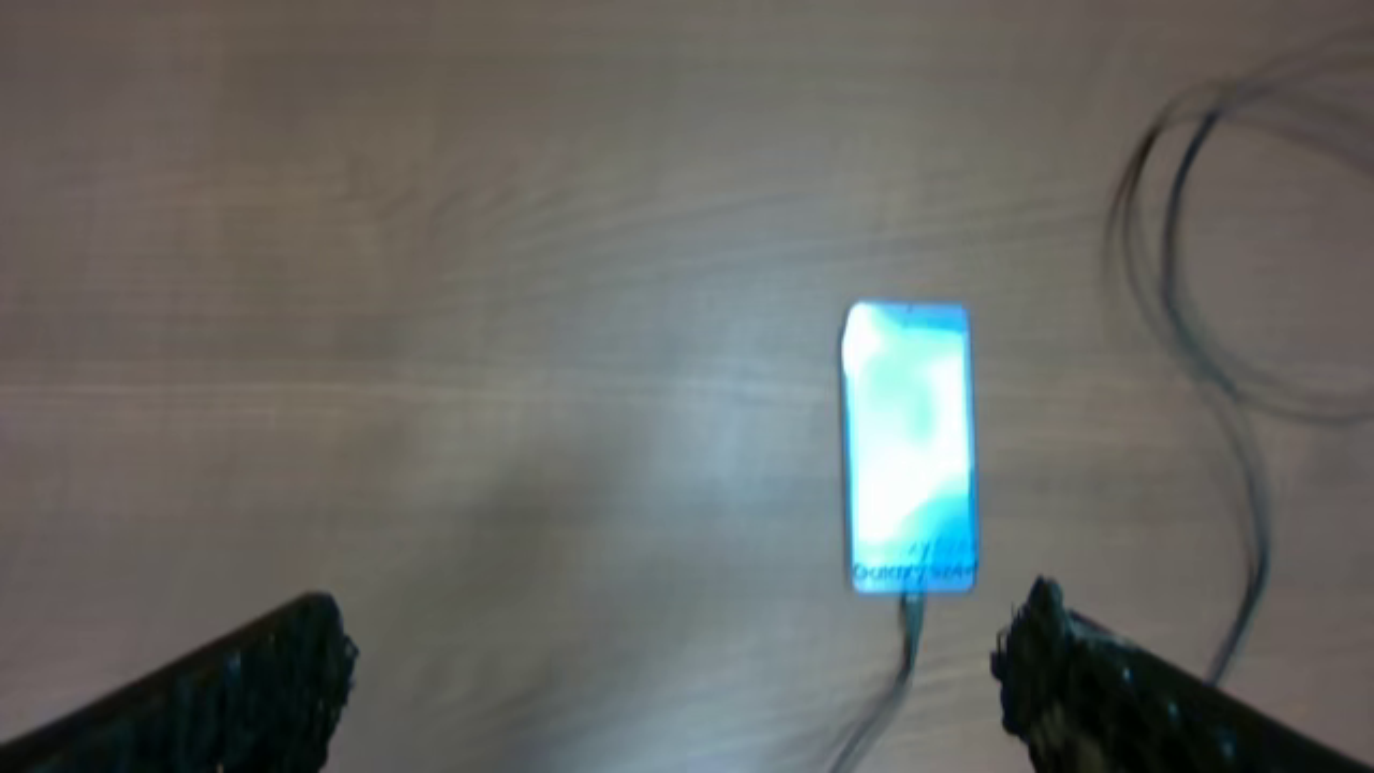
Taking its longest dimension, the phone measures about 17.1 centimeters.
The real-world width of the phone is close to 7.8 centimeters.
From where the picture was taken, the phone is about 42.0 centimeters away.
